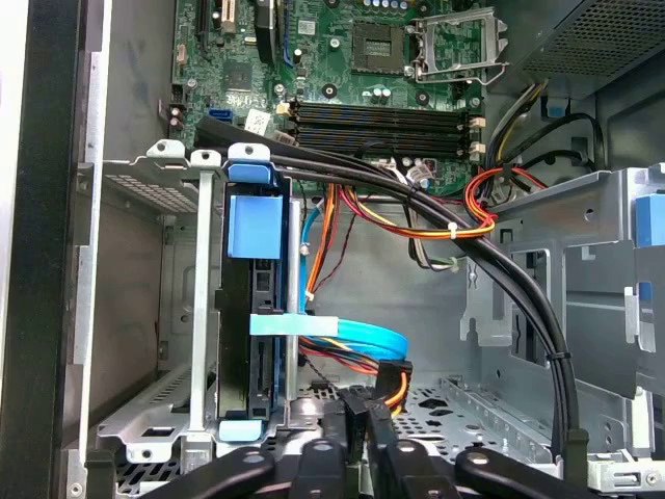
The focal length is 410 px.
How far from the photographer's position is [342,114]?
0.32 metres

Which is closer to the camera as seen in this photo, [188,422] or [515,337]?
[188,422]

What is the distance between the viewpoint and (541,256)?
25.2 cm

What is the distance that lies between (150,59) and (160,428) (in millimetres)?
233

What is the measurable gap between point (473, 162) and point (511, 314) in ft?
0.41

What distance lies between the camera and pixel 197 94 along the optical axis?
31.5 cm

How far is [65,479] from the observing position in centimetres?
15.3

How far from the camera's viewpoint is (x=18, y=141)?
15.2 centimetres

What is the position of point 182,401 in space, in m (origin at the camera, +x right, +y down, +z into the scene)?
(-0.079, 0.077, 0.214)

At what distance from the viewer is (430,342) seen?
34.1 cm

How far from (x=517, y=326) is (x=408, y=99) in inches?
7.64

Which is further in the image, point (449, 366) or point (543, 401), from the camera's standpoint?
point (449, 366)

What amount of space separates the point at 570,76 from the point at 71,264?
356mm

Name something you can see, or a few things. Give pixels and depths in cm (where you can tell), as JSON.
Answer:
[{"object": "metal cage", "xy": [156, 313], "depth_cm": 30.8}, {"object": "flat blue cable", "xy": [343, 334]}, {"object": "green board", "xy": [343, 52], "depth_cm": 32.8}, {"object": "disk", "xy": [250, 353], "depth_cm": 17.7}, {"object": "black plug", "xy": [392, 377], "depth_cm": 19.6}]

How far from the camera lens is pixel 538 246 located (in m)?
0.26

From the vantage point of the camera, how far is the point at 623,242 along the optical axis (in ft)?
0.61

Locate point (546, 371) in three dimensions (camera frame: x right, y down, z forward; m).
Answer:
(0.127, 0.070, 0.242)

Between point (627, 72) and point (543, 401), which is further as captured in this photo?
point (627, 72)
